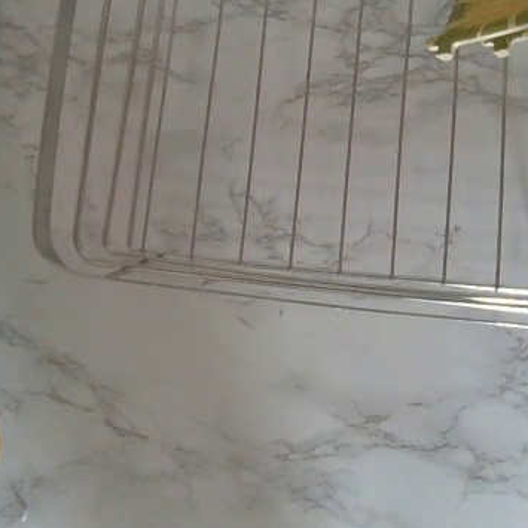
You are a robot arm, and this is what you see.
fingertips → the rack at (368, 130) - 30.4 cm
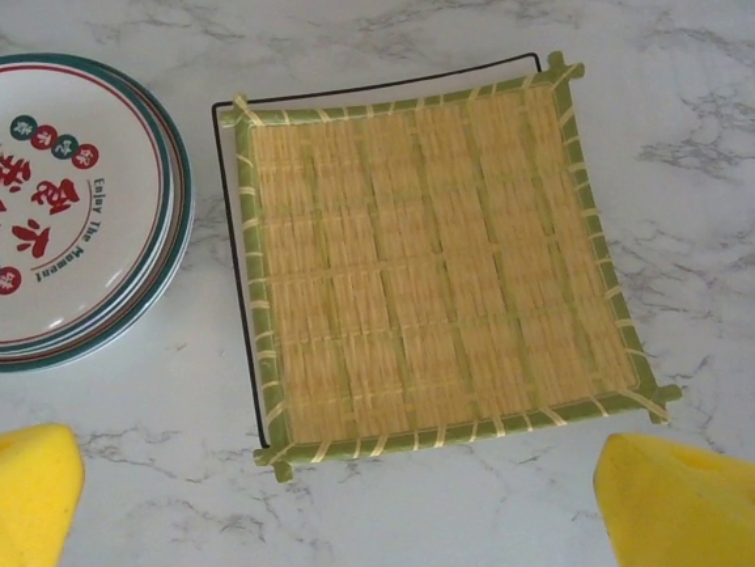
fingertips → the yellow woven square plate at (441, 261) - 22.6 cm
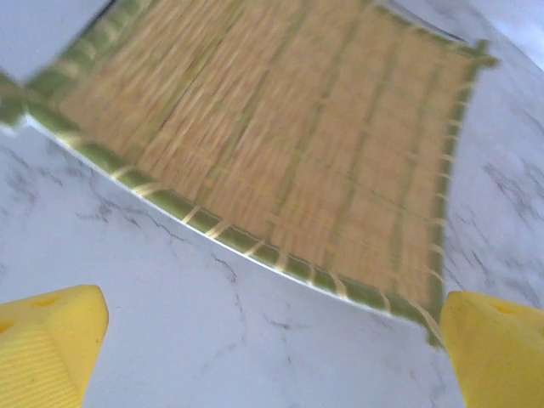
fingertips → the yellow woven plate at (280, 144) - 10.3 cm
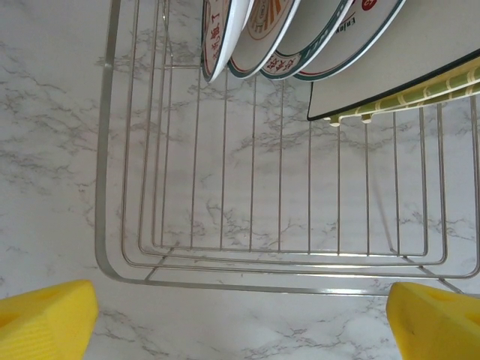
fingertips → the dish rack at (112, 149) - 29.4 cm
